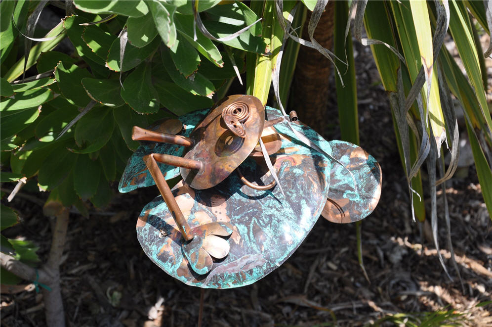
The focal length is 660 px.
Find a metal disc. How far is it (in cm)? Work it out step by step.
Position in the image: (246, 215)
Edges: (155, 262), (330, 166)
Apparent span = √((330 - 155)² + (262 - 166)²) = 200 px
Physical span ≈ 25.3 cm
Depth = focal length × physical span / apparent span = 660 × 25.3 / 200 = 83.5 cm
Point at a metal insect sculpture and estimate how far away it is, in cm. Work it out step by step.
Position in the image: (242, 190)
Edges: (119, 190), (380, 170)
Apparent span = √((380 - 119)² + (190 - 170)²) = 262 px
Physical span ≈ 33.4 cm
Depth = focal length × physical span / apparent span = 660 × 33.4 / 262 = 84.1 cm
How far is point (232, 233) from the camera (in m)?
0.822
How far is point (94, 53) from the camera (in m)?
1.025
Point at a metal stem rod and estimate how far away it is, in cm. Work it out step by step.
Position in the image: (168, 196)
Edges: (147, 155), (189, 239)
Apparent span = √((189 - 147)² + (239 - 155)²) = 94 px
Physical span ≈ 11.4 cm
Depth = focal length × physical span / apparent span = 660 × 11.4 / 94 = 80.0 cm
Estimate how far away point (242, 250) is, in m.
0.814
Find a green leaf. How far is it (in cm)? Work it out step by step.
Position in the image: (238, 41)
Edges: (203, 23), (266, 50)
Apparent span = √((266 - 203)² + (50 - 23)²) = 69 px
Physical span ≈ 10.0 cm
Depth = focal length × physical span / apparent span = 660 × 10.0 / 69 = 95.7 cm
